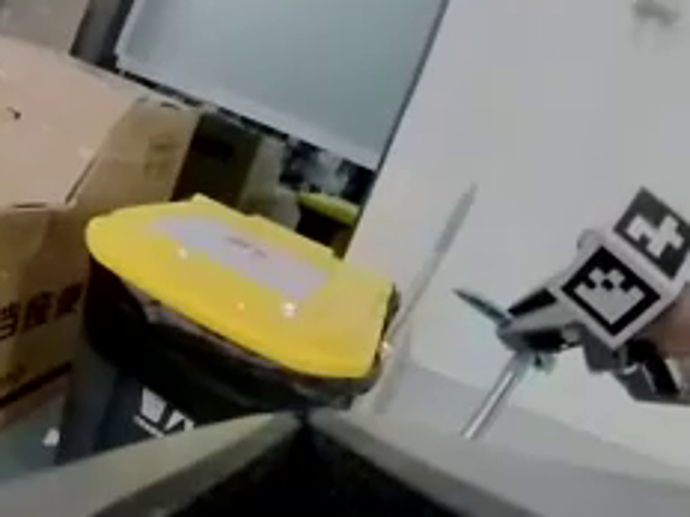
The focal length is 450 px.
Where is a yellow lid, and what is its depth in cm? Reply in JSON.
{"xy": [251, 280], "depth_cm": 48.7}
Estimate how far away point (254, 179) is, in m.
1.52
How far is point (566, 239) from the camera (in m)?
0.72
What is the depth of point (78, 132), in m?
0.75
